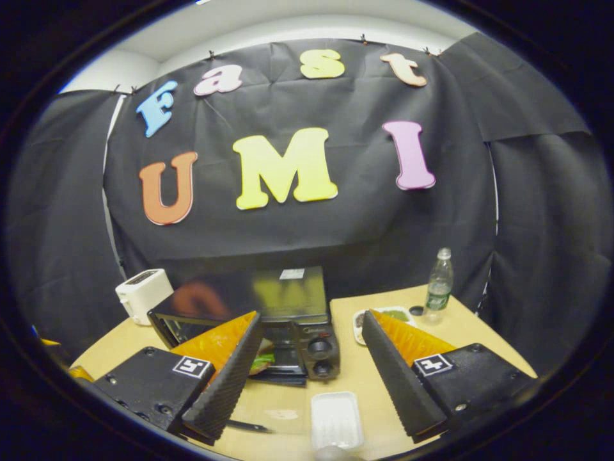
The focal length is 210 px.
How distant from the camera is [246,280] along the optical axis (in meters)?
0.444

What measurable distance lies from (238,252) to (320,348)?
49.6cm

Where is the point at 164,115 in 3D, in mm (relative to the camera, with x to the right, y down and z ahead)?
(-651, -598, 602)

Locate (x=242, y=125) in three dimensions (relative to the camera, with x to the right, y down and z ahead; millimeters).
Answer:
(-241, -445, 639)

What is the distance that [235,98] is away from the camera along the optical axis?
0.616 meters

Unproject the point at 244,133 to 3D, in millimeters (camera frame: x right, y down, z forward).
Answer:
(-228, -403, 645)

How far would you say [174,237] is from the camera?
2.204 ft

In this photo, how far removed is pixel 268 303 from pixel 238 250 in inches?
15.27

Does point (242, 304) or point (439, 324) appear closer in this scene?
point (242, 304)

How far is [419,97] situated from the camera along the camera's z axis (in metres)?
0.578

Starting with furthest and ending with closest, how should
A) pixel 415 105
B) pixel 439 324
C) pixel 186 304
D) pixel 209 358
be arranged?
pixel 415 105
pixel 439 324
pixel 186 304
pixel 209 358

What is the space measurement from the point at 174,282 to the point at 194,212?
0.345 metres

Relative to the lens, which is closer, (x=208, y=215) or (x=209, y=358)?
(x=209, y=358)

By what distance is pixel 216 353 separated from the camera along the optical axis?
0.273 feet

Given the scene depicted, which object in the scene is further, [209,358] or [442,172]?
[442,172]

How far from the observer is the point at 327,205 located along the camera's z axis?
66.9 cm

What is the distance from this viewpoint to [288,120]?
2.109 ft

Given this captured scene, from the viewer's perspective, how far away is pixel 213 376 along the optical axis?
0.063 meters

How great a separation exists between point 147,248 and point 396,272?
3.353 feet

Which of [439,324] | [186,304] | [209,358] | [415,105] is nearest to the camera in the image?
[209,358]

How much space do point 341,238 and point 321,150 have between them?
346mm

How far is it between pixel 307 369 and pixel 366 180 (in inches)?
24.85

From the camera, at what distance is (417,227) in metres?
0.669
